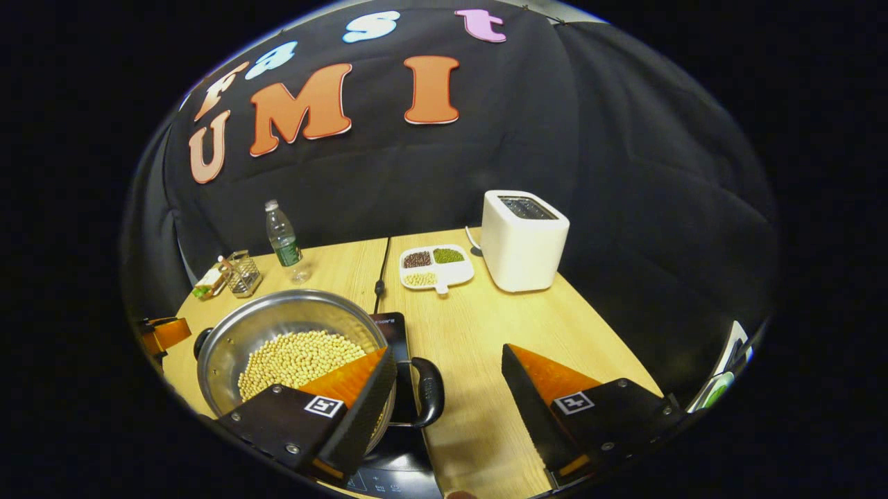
closer: the toaster or the bottle: toaster
the tray breadth (cm): 15.6
true distance the tray at (436, 267) to the toaster at (524, 239) (cm): 20.7
